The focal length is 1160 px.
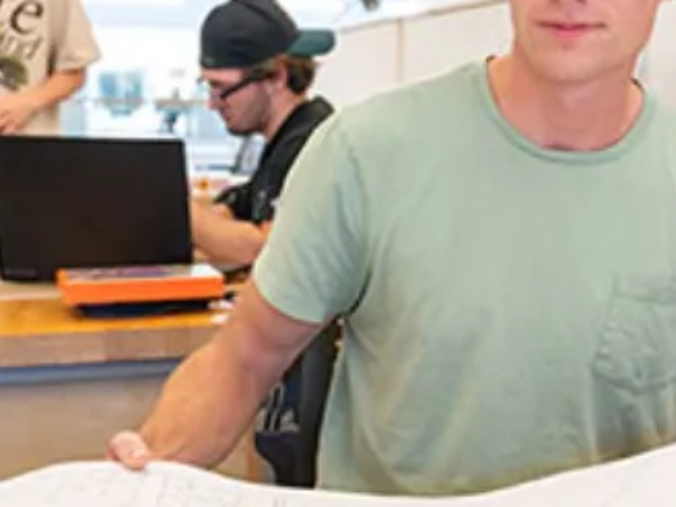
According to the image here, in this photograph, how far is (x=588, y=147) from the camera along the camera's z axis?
3.77ft

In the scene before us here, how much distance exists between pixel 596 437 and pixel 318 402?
372 mm

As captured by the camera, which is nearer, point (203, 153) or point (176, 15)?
point (203, 153)

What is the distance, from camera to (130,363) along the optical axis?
5.32 ft

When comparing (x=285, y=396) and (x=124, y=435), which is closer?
(x=124, y=435)

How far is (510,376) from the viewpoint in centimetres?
110

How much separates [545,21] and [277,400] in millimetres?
853

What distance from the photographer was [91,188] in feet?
5.94

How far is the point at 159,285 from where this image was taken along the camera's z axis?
1639 millimetres

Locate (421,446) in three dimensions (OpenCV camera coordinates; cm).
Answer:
(8, 19, 114)

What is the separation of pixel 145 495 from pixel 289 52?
5.10 ft

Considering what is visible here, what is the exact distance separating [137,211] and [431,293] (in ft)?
2.72

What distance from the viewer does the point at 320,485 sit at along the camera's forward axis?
4.10ft

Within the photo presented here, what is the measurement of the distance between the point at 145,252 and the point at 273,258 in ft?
2.41

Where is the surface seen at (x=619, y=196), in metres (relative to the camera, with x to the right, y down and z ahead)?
(0.28, -0.06, 1.12)

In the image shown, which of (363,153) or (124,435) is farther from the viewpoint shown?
(363,153)

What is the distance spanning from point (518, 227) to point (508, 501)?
371 millimetres

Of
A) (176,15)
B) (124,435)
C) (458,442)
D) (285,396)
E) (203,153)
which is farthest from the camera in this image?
(176,15)

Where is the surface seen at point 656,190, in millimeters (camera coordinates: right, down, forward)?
(316, -62, 1131)

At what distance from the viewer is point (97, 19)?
11895mm

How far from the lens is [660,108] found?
3.92 ft

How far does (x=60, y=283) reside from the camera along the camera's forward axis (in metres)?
1.68

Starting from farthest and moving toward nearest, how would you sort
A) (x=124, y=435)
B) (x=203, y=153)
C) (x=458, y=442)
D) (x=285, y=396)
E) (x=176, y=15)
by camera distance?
(x=176, y=15) > (x=203, y=153) > (x=285, y=396) > (x=458, y=442) > (x=124, y=435)
